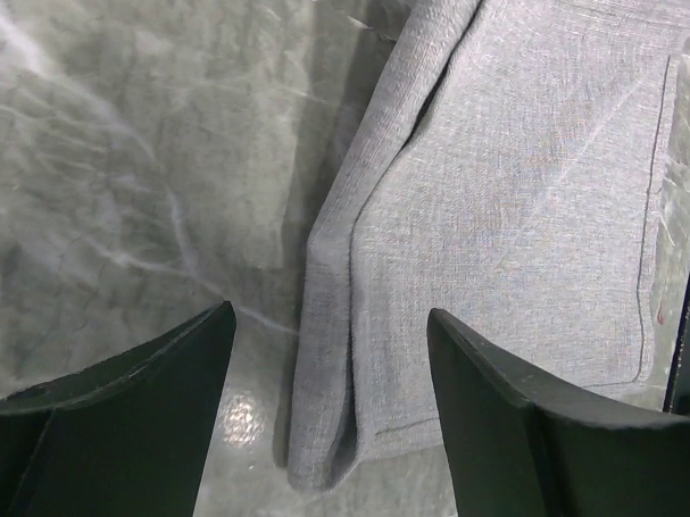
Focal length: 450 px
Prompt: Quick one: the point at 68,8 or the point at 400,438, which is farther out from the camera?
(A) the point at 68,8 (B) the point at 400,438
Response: B

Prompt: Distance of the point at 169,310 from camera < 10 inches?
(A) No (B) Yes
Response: B

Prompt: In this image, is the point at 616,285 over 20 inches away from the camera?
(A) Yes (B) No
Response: B

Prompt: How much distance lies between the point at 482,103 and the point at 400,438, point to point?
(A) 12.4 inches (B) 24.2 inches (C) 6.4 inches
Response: C

